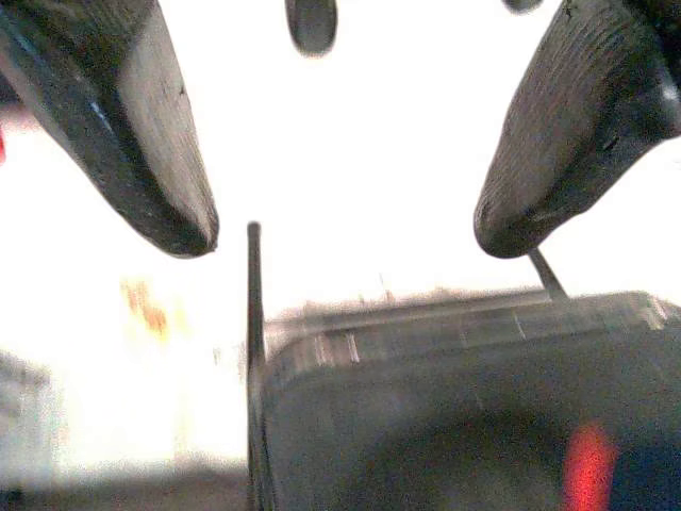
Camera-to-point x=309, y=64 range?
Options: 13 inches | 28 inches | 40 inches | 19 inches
28 inches
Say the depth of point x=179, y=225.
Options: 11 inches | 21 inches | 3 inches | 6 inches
3 inches
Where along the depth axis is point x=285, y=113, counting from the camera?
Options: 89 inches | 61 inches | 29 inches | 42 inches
29 inches
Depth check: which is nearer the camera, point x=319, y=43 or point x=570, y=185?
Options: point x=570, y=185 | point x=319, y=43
point x=570, y=185
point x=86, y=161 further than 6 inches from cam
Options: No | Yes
No
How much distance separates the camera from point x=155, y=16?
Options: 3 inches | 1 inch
3 inches
